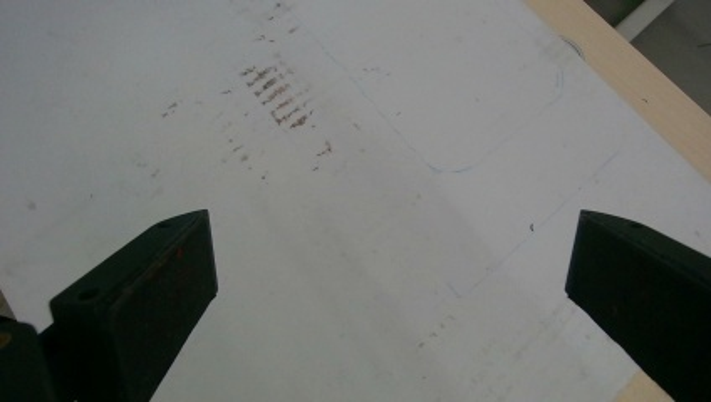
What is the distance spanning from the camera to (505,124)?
1.072ft

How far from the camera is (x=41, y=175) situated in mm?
275

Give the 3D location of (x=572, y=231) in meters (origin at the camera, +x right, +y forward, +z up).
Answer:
(0.181, 0.302, -0.026)

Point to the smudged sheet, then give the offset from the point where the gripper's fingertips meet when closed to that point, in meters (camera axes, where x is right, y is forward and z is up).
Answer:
(336,252), offset (-0.023, 0.165, -0.033)

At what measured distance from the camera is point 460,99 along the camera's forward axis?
12.99 inches

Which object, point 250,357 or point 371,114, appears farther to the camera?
point 371,114

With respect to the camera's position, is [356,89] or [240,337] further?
[356,89]

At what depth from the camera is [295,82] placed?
318 millimetres

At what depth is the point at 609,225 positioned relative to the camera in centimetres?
8.3

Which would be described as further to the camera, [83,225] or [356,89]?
[356,89]

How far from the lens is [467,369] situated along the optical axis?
0.262 metres

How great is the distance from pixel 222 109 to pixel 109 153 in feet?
0.304

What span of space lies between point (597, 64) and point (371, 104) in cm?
25.8

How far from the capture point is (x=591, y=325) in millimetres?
280

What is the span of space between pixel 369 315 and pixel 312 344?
0.045 meters

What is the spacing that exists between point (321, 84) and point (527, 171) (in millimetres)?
195

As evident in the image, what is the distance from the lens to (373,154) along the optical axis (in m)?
0.305

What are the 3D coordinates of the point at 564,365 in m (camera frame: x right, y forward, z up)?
(0.156, 0.269, -0.123)
